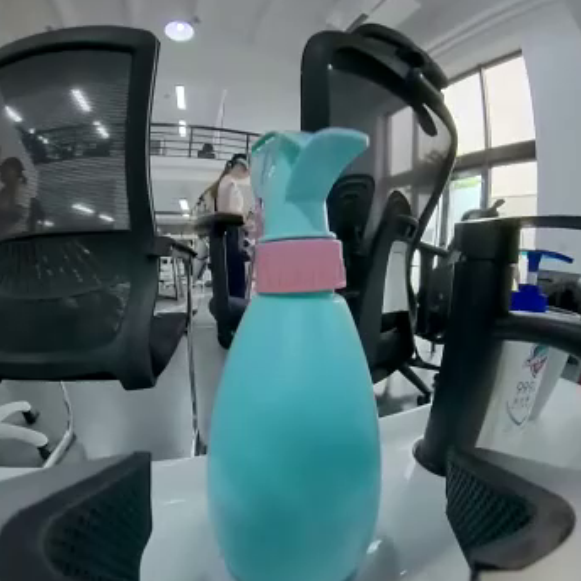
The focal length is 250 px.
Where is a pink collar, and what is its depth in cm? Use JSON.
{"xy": [298, 262], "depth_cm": 7.2}
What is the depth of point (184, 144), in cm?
411.5
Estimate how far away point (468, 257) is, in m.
0.14
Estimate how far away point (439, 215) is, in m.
4.26
